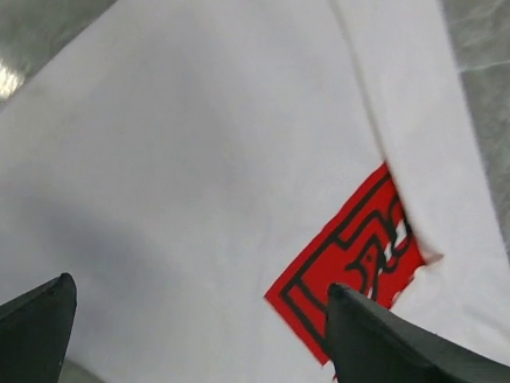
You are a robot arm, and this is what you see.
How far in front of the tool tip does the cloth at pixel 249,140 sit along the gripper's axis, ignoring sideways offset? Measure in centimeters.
Around 17.1 cm.
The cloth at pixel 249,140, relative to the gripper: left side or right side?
Right.
